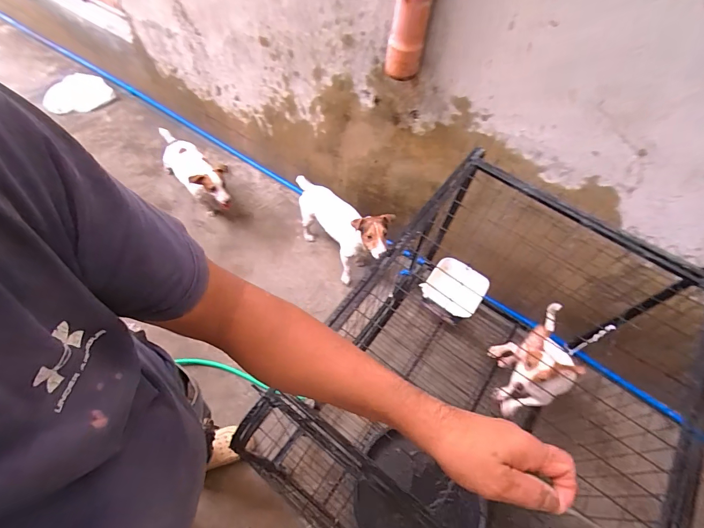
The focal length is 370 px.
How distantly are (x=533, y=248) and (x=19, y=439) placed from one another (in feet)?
4.045

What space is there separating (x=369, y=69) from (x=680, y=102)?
0.767 m

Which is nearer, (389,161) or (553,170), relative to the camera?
(553,170)

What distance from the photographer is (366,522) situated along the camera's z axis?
1.063 metres

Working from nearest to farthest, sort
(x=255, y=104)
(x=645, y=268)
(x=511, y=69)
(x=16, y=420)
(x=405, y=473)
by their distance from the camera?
(x=16, y=420), (x=511, y=69), (x=645, y=268), (x=405, y=473), (x=255, y=104)

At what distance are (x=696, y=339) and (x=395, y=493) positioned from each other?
2.767 ft

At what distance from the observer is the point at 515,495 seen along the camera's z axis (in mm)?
315

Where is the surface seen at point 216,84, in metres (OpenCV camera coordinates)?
(-0.598, -0.790, 1.590)

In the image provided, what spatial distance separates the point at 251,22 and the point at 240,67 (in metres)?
0.243

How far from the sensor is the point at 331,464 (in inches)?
44.68

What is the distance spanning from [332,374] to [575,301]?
1173mm

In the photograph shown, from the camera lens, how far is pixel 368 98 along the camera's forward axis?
1.220m

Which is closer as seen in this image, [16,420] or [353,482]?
[16,420]

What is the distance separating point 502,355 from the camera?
4.378ft

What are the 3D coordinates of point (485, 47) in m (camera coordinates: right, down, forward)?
(0.325, -0.531, 0.904)

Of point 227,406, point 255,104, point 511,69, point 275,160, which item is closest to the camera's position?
point 511,69

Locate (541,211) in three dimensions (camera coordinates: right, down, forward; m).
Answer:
(0.549, -0.153, 1.077)

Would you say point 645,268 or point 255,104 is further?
point 255,104

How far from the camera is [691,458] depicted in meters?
0.623

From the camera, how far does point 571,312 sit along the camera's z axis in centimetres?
128.6

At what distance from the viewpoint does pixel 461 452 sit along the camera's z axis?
0.330 metres

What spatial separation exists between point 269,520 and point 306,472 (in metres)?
0.242

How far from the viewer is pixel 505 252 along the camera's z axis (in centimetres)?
124.4
